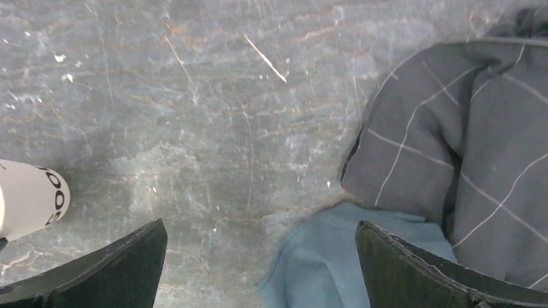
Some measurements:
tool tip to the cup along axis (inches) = 2.8
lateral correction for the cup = left
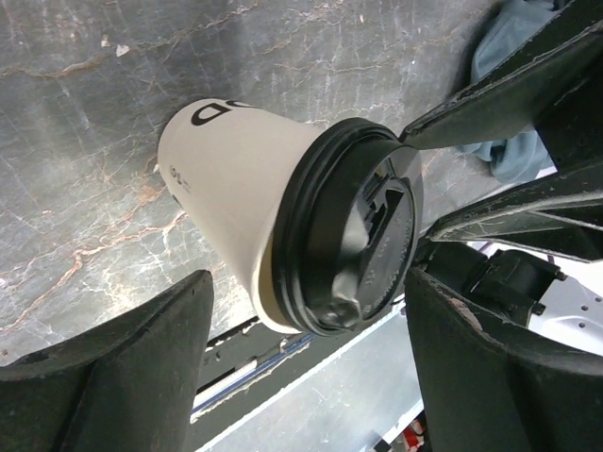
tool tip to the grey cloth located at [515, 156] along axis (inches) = 10.7
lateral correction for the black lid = right
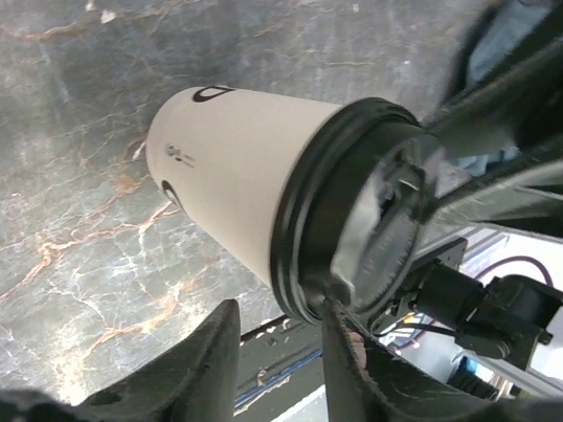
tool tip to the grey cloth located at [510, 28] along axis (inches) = 12.4
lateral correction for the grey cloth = right
